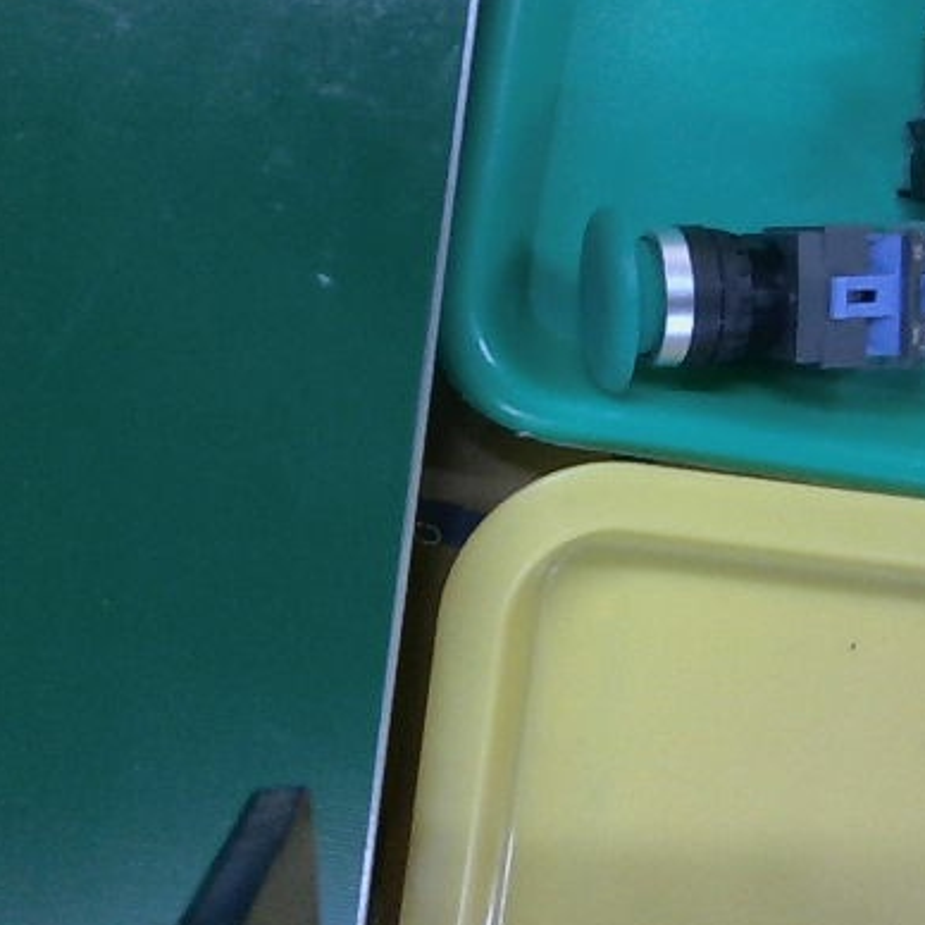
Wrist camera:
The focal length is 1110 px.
### How far is the green tray @ (704, 20) from the end of the gripper fingers in cm? Leave out the unit.
17.0

